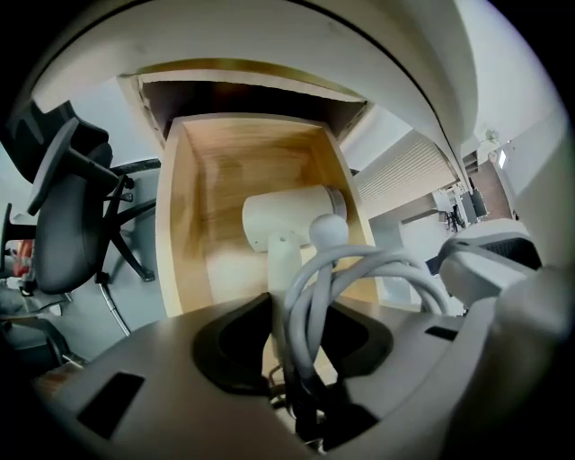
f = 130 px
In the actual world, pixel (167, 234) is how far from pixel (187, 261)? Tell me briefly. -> Around 38 millimetres, point to point.
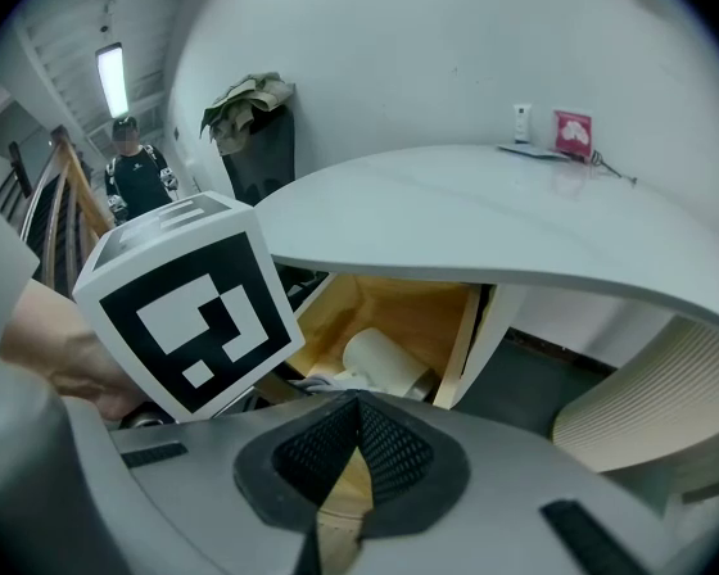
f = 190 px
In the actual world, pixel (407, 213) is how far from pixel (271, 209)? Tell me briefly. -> Around 182 millimetres, point to point.
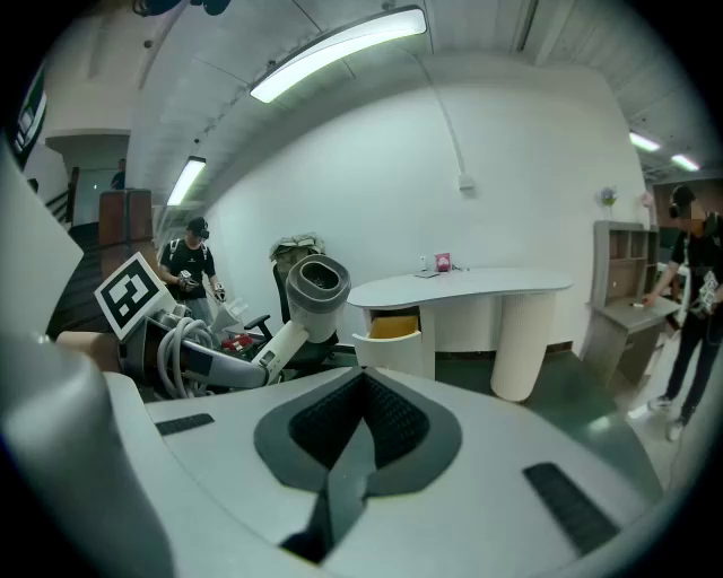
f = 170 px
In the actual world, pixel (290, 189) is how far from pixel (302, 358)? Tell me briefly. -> Around 1434 millimetres, point to point.
